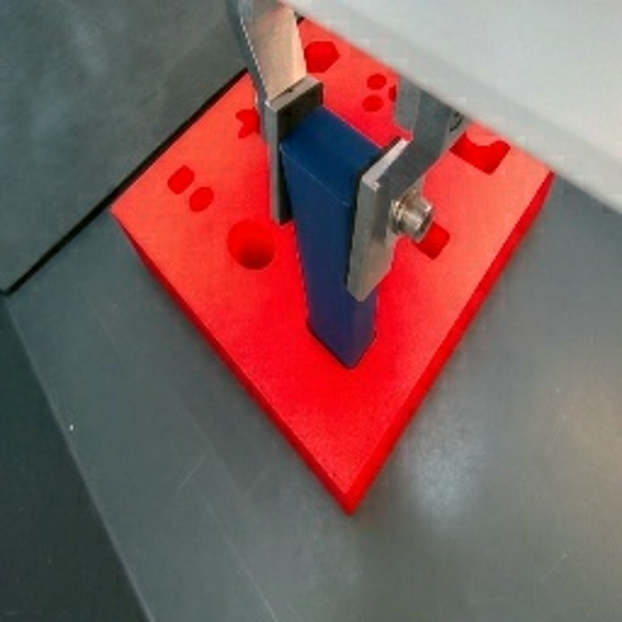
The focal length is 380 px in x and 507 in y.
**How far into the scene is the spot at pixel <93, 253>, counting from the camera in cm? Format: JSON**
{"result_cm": 33.1}

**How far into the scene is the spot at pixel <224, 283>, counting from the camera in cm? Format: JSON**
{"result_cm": 23.5}

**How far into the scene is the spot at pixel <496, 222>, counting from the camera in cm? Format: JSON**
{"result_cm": 22.5}

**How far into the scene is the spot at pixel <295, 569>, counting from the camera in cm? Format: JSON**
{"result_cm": 21.2}

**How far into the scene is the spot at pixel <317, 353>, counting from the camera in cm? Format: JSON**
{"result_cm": 20.8}

